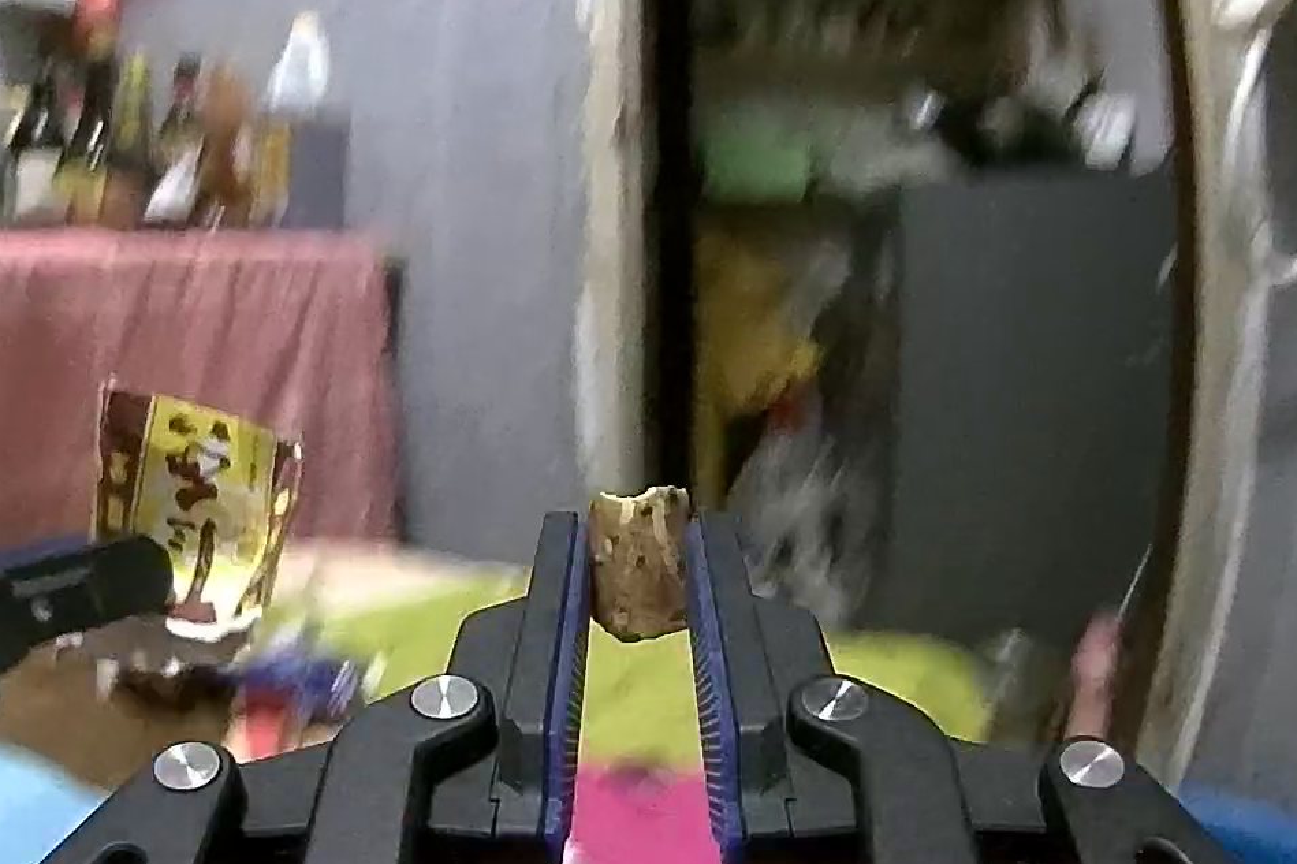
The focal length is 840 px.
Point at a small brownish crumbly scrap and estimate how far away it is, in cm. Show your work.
Location: (637, 563)
Edges: (638, 494), (638, 641)
Size in pixels = 641 - 494 = 147 px
Physical size ≈ 2.2 cm
Distance = focal length * physical size / size in pixels = 840 * 2.2 / 147 = 12.6 cm
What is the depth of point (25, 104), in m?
0.852
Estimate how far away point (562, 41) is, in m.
0.878
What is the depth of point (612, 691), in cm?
40.9
